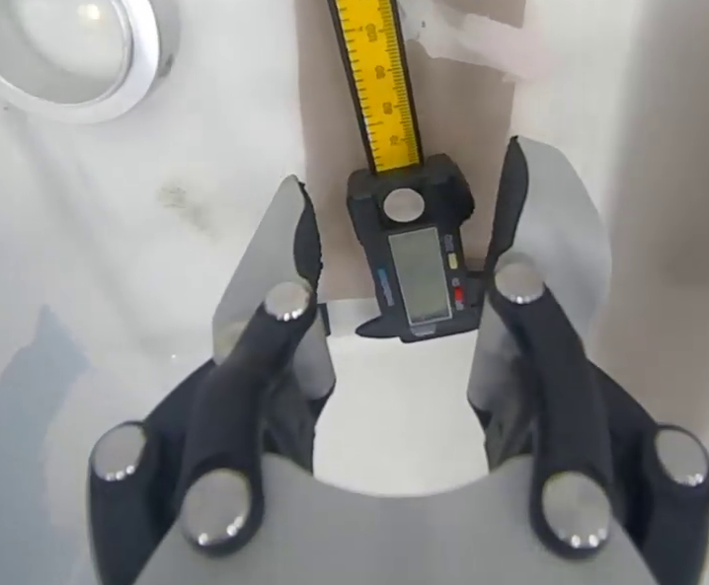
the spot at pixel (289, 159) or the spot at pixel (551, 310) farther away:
The spot at pixel (289, 159)
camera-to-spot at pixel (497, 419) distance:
8.6 centimeters
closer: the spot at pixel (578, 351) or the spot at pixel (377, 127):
The spot at pixel (578, 351)
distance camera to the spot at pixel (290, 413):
8.5 centimeters
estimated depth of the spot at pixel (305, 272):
10.2 centimeters
